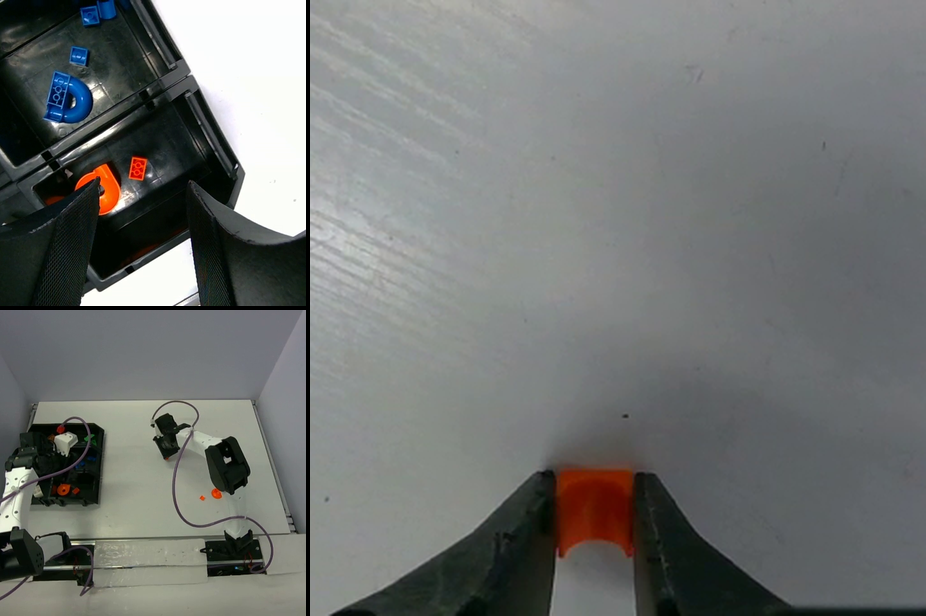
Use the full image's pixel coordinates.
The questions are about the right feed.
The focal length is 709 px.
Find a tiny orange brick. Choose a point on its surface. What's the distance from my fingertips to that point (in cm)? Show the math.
Where the fingertips would meet: pixel (592, 487), depth ≈ 14.9 cm
Tiny orange brick: pixel (595, 504), depth ≈ 14.9 cm
Forward = object depth − fingertip depth = 14.9 − 14.9 = 0.0 cm
Right of the fingertips ≈ 0.1 cm
Down from the fingertips ≈ 0.4 cm
Total distance = √(forward² + right² + down²) = √(0.0² + 0.1² + 0.4²) = 0.4 cm
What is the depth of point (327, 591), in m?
0.16
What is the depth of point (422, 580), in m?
0.09
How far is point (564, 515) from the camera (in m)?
0.15
